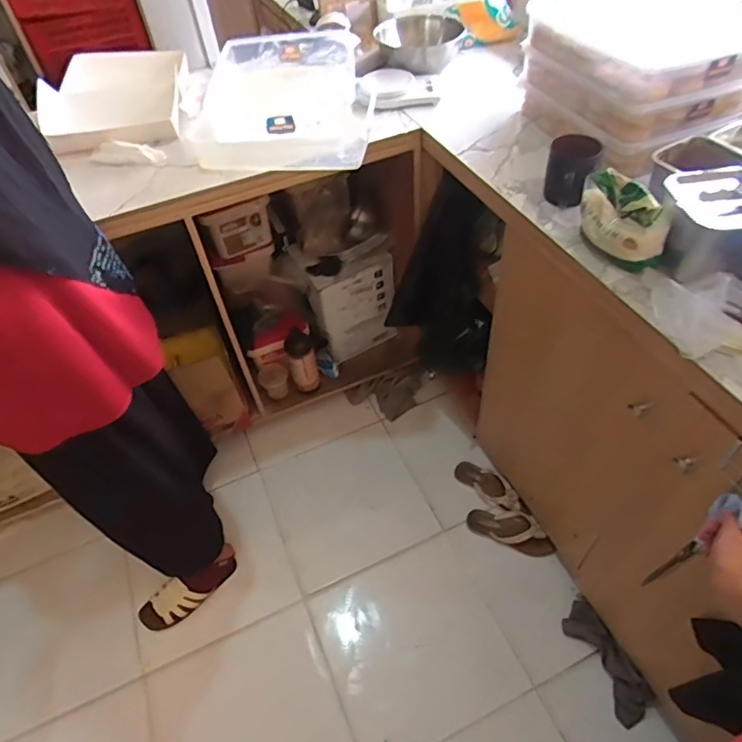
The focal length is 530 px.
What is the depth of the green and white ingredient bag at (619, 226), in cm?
77.5
